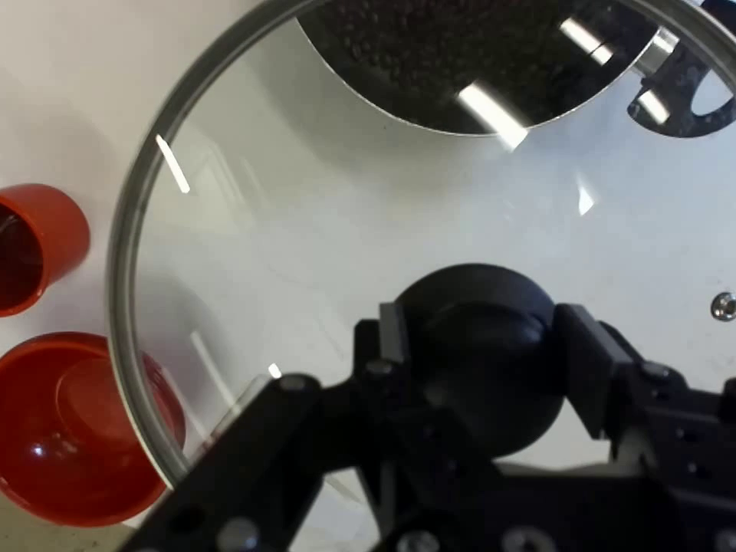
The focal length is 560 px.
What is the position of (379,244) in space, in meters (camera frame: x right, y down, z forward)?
(0.010, -0.027, 0.469)

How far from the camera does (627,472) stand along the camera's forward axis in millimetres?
103

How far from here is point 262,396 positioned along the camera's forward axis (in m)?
0.115

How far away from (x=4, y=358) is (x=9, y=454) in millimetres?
88

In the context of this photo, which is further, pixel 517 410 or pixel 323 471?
pixel 517 410

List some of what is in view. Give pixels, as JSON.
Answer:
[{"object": "pot", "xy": [466, 70]}]

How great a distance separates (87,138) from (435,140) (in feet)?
0.901

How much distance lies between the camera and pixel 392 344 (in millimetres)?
140

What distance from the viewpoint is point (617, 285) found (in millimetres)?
481

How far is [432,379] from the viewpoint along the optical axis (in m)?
0.159

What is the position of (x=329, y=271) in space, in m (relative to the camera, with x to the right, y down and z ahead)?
(-0.033, -0.004, 0.476)

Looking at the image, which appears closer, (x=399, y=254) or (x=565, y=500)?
(x=565, y=500)

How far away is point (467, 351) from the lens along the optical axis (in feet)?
0.514

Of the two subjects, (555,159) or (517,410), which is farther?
(555,159)

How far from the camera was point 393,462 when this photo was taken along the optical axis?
10.0 cm

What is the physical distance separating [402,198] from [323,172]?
67 millimetres

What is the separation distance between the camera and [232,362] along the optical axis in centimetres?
49.9

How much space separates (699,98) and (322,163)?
0.265m
